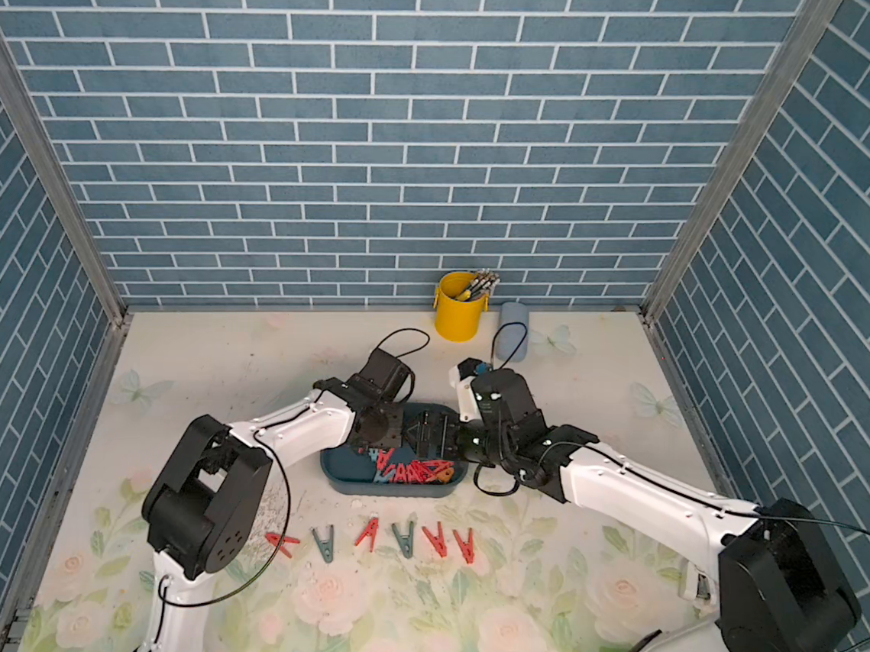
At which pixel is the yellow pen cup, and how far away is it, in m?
(458, 317), 1.148 m
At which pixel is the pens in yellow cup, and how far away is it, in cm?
(480, 287), 105.4 cm
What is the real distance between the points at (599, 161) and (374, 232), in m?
0.426
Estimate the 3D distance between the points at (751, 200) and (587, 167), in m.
0.277
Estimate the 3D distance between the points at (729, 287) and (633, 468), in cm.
63.6
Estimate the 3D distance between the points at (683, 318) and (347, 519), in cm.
81.4
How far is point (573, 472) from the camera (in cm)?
59.8
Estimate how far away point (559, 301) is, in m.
1.261
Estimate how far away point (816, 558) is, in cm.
45.9
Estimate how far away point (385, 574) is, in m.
0.873
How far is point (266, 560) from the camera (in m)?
0.883
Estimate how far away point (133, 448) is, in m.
1.022
